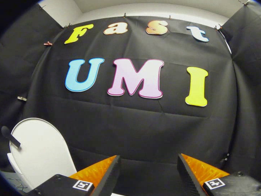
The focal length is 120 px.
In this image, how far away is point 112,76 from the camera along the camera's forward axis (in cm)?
77.4

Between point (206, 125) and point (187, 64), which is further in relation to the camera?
point (187, 64)

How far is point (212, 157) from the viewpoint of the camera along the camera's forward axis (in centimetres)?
53.7

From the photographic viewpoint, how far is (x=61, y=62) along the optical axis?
3.012ft

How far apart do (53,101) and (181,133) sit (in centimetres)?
97.0

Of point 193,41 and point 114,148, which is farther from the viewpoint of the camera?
point 193,41

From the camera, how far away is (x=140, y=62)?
77.0 cm

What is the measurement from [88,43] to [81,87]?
500mm

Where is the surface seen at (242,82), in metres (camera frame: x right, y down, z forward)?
(0.804, -0.167, 0.560)

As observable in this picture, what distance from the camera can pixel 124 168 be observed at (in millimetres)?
602

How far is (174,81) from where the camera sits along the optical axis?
0.697 metres

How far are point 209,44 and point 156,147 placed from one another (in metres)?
1.014

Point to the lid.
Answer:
(39, 150)

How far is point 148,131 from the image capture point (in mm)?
641

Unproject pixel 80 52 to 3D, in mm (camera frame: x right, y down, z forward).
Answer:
(-450, -460, 904)

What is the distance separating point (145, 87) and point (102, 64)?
1.246ft

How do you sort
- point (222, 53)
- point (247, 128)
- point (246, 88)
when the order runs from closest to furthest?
point (247, 128) < point (246, 88) < point (222, 53)

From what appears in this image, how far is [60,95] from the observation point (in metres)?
0.812
